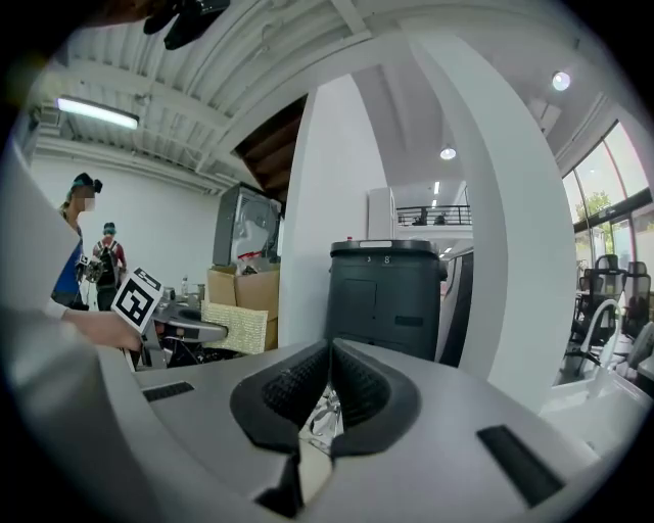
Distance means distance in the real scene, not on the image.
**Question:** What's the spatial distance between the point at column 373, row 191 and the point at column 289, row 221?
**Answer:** 1446 mm.

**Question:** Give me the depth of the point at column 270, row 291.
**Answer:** 810 mm.

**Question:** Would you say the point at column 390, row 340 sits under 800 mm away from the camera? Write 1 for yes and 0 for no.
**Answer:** 1

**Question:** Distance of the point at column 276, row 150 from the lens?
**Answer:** 1830 mm.

